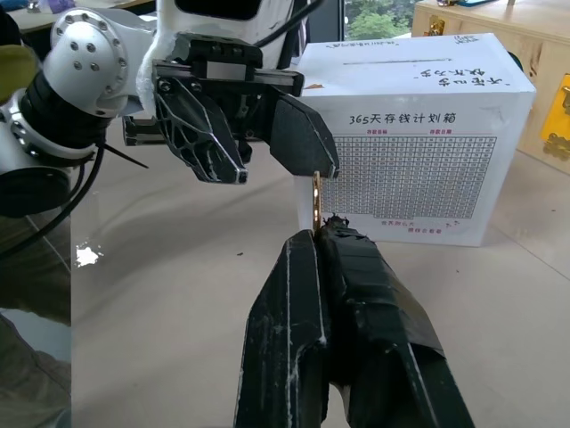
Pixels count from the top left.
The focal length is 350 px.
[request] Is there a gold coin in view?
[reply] yes
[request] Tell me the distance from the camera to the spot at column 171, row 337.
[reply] approx. 270 millimetres
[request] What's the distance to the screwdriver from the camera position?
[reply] no screwdriver in view
